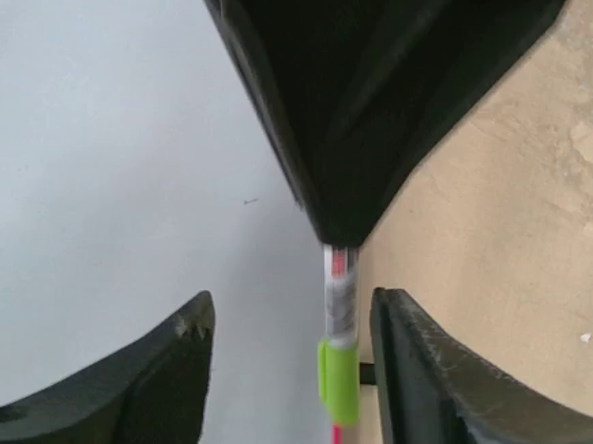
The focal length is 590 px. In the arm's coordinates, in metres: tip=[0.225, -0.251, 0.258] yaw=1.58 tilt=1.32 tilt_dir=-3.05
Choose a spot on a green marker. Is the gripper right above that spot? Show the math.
Green marker: at (341, 342)
Spot straight below the gripper: (347, 339)
Gap right in the image ≈ -0.003 m
Gap up in the image ≈ 0.000 m
Image right, in the arm's axes = (cos(yaw), sin(yaw)) = (cos(1.58), sin(1.58)) = (-0.009, 1.000)
Image up, in the arm's axes = (-sin(yaw), cos(yaw)) = (-1.000, -0.009)
Move = gap right · image right + gap up · image up = -0.003 · (-0.009, 1.000) + 0.000 · (-1.000, -0.009) = (0.000, -0.003) m
Target = tip + move = (0.225, -0.251) + (0.000, -0.003) = (0.225, -0.254) m
Length of the move = √(0.000² + (-0.003)²) = 0.003 m
Lined up (within 0.02 m)? 0.003 < 0.02, so yes
